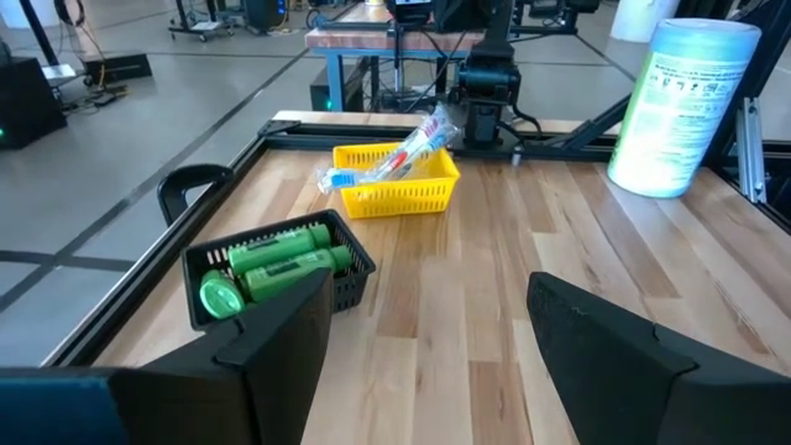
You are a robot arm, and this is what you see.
**Where would you grab the black tray seen at (x=204, y=257), its left or right side, to pull it out toward the nearest side edge of the image?**
Left

**Would pushing the bottle seen at (x=270, y=251) toward the gripper mean moving it leftward in the camera's view?**
No

**Moving sideways at a steady speed, the cap seen at (x=220, y=297) would exit the picture quickest by heading which way, left or right?**
Left

**If you had to nudge the bottle seen at (x=270, y=251) into the gripper's reach, which direction, left or right, in the camera frame would you nudge it?**
Right

